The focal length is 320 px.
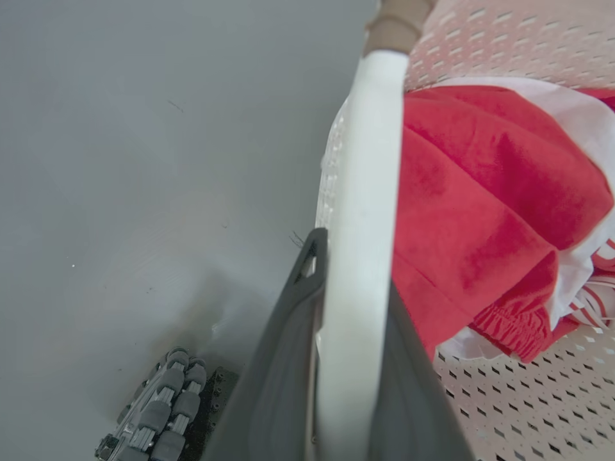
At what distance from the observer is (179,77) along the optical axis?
0.675 ft

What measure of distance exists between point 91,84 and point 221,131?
96 mm

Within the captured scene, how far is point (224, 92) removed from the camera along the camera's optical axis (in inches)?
8.09

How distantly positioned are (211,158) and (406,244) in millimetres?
151

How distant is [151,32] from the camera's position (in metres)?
0.207

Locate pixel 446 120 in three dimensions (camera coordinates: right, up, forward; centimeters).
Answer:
(6.0, 4.8, 13.0)

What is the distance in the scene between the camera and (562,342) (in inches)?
8.75

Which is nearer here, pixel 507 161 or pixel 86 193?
pixel 507 161

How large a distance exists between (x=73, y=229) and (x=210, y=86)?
0.475 feet

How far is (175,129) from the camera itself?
0.213m

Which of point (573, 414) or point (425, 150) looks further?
point (573, 414)

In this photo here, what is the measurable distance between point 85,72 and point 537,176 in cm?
28.1

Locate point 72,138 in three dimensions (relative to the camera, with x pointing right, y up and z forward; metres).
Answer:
(-0.166, 0.065, 0.226)

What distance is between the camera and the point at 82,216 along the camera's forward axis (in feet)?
0.762

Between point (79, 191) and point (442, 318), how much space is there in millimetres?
252

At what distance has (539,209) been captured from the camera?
143 millimetres

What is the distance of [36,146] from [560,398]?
40.0 cm

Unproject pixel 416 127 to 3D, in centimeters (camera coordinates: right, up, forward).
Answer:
(4.7, 4.5, 13.1)

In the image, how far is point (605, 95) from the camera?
15.9 cm

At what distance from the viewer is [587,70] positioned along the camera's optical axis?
0.147 m

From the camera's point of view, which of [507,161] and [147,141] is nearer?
[507,161]
